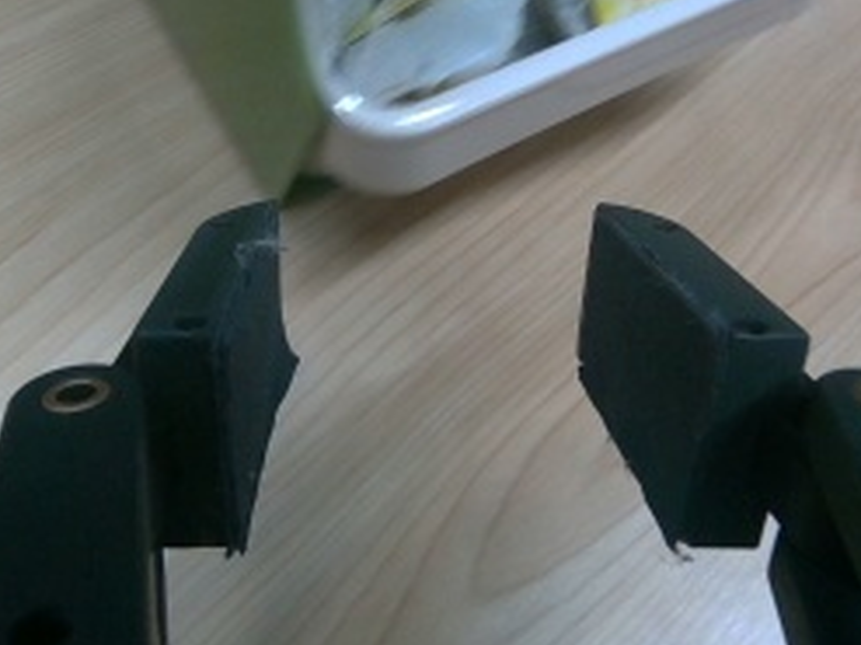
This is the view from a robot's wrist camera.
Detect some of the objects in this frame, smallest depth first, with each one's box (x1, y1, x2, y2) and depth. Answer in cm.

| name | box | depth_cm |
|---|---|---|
| black plastic part | [119, 202, 296, 551] | 9.0 |
| black plastic part | [579, 206, 809, 547] | 9.6 |

